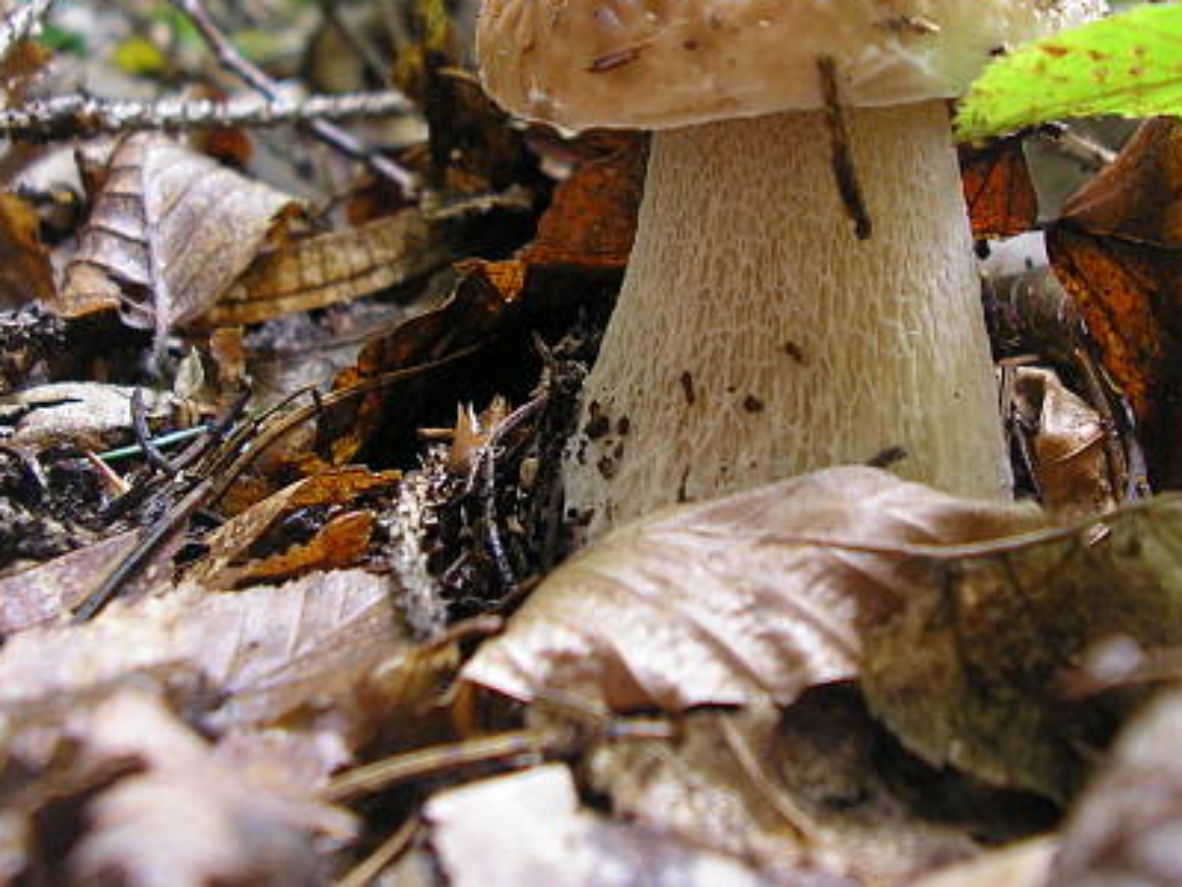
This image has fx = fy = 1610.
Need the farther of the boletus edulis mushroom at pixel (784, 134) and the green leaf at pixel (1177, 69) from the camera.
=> boletus edulis mushroom
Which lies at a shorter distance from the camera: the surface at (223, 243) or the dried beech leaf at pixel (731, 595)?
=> dried beech leaf at pixel (731, 595)
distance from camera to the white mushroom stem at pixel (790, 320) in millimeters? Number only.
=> 245
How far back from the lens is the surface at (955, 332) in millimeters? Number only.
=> 249
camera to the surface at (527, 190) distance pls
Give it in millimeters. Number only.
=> 366
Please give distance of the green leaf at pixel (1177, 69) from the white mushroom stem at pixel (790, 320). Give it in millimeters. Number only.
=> 68
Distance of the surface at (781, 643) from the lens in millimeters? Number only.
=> 188
